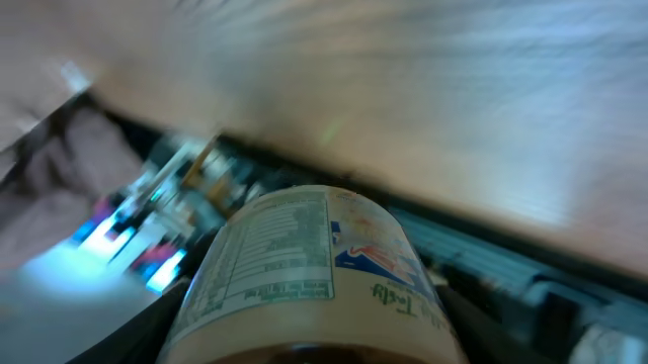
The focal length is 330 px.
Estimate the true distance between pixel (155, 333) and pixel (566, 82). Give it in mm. 179 millimetres
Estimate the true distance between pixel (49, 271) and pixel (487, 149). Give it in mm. 3921 millimetres
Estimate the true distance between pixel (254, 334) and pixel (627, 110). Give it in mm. 176 millimetres
